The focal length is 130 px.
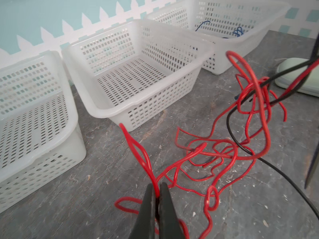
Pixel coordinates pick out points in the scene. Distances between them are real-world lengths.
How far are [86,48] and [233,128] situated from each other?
450 millimetres

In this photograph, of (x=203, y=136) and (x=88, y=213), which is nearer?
(x=88, y=213)

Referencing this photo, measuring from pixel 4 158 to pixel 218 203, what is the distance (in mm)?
436

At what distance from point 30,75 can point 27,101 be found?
0.074 meters

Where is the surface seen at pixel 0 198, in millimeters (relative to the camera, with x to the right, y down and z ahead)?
(-232, 108, 193)

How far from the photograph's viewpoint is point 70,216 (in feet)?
0.696

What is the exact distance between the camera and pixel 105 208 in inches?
8.38

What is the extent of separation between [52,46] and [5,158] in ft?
1.019

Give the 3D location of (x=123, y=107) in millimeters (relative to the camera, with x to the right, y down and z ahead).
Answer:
(-51, -17, 189)

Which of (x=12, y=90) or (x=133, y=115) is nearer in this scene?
(x=133, y=115)

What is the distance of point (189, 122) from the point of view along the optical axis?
0.290 metres

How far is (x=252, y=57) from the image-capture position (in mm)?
402

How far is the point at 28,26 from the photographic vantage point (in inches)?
13.55

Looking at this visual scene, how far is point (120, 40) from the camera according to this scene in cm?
44.2

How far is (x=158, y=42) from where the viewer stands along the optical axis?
389 millimetres

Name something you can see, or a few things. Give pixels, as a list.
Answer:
- blue cable (238, 31)
- red cable (220, 154)

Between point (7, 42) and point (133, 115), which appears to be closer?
point (133, 115)

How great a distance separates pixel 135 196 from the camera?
218 millimetres
